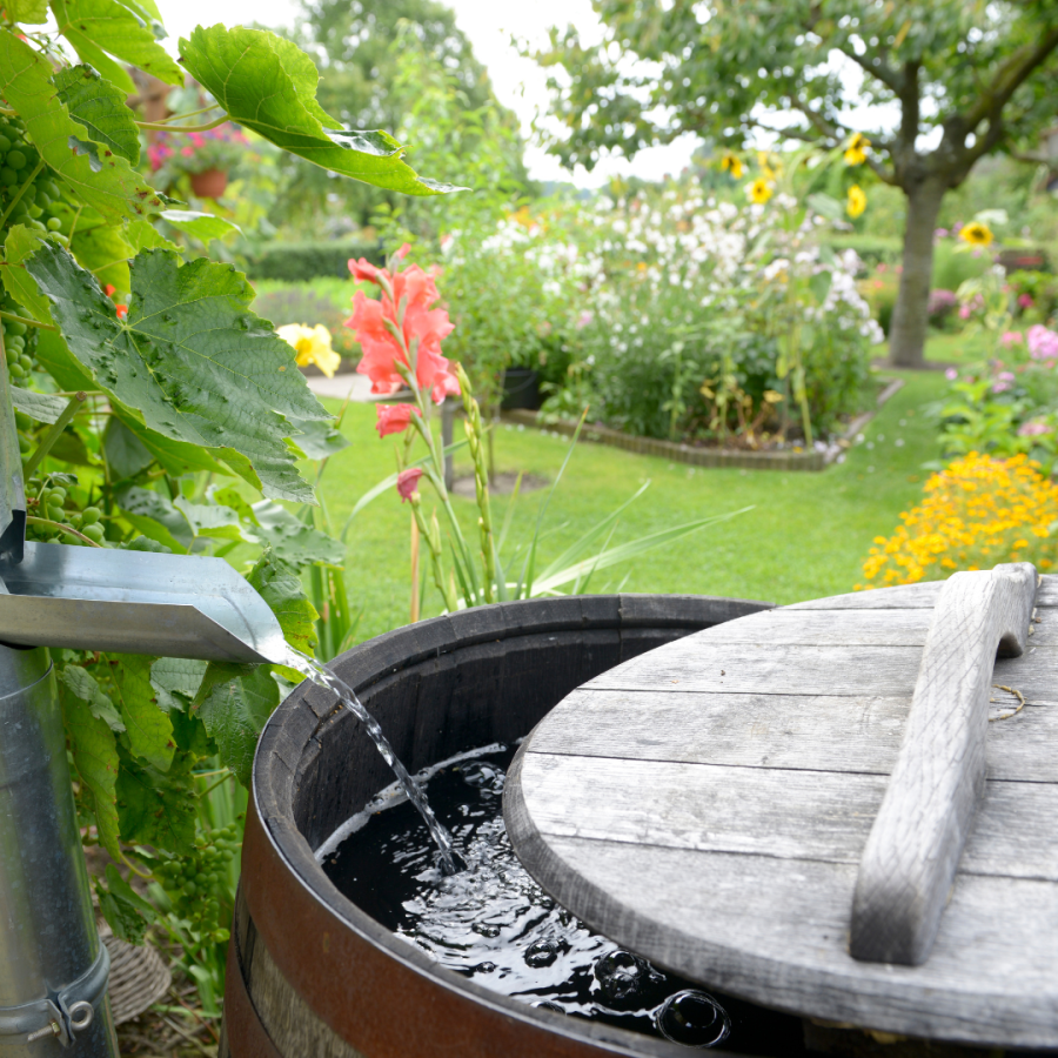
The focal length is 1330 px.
[request] What depth would a depth sensor at the camera report for the pouring water stream, in m?
[reply] 0.95 meters from the camera.
